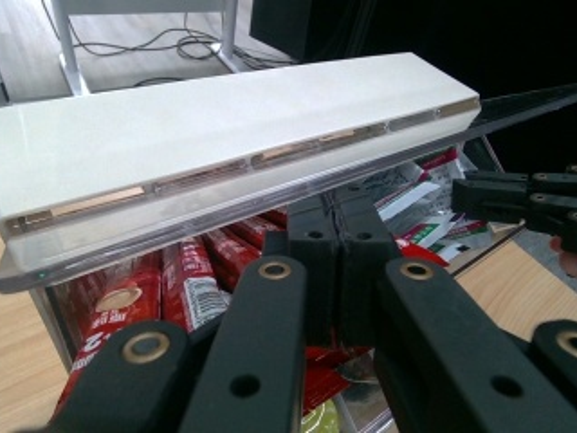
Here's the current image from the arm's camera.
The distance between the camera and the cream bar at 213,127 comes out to 17.7 cm.
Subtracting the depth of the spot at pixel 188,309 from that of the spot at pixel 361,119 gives 7.7 cm.
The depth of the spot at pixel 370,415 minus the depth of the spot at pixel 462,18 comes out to -99.0 cm.
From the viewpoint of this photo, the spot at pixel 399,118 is 22.0 cm away.
